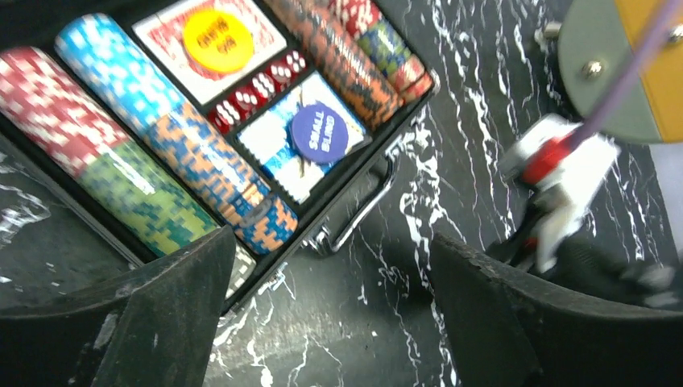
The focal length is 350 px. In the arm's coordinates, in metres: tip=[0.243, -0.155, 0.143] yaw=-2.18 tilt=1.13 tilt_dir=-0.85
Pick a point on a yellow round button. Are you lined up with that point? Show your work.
Yellow round button: at (217, 36)
Going straight down, the gripper lands at: (267, 247)
Offset right in the picture ≈ -0.042 m
Offset up in the picture ≈ 0.148 m
Picture right, in the arm's axes = (cos(yaw), sin(yaw)) = (cos(-2.18), sin(-2.18)) = (-0.572, -0.820)
Picture up, in the arm's axes = (-sin(yaw), cos(yaw)) = (0.820, -0.572)
Move = offset right × picture right + offset up × picture up = -0.042 × (-0.572, -0.820) + 0.148 × (0.820, -0.572) = (0.145, -0.050) m
Target = tip + move = (0.243, -0.155) + (0.145, -0.050) = (0.388, -0.205) m
Length of the move = √(0.145² + (-0.050)²) = 0.153 m
Lined up (within 0.02 m)? 0.153 ≥ 0.02, so no
